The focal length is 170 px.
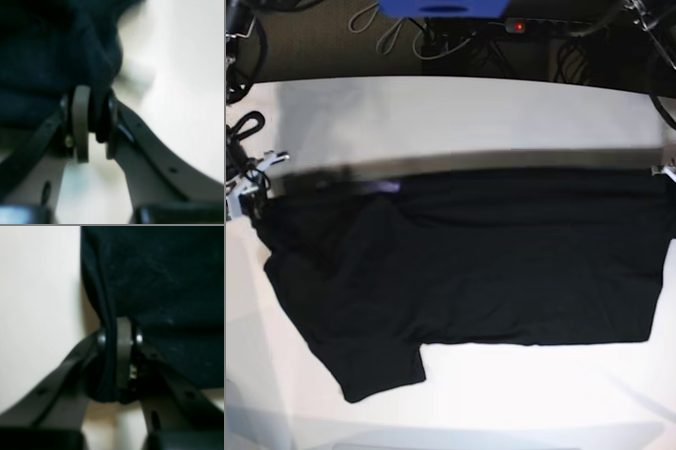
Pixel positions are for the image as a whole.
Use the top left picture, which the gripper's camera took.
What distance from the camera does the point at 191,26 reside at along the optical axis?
0.189m

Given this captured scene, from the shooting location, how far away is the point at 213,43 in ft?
0.619

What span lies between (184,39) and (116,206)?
0.560ft

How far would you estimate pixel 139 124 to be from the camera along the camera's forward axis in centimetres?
8.5

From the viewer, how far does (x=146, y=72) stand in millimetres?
166

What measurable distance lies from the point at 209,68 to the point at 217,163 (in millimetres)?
92

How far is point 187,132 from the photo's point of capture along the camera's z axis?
0.526 ft

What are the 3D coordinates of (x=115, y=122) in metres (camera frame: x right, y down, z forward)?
(0.001, 0.006, 0.090)

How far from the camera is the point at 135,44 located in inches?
6.71

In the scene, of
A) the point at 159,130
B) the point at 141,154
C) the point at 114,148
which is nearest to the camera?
the point at 141,154

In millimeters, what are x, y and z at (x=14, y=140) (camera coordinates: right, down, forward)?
(-77, 23, 128)

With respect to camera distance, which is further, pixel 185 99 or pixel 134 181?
pixel 185 99

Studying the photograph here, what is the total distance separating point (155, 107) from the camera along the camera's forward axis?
159 millimetres

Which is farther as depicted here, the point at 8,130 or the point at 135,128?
the point at 8,130

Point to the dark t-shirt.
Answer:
[20,62]

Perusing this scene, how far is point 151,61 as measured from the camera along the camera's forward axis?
169mm

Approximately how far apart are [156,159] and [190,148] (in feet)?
0.359

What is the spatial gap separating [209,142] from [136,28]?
0.129m
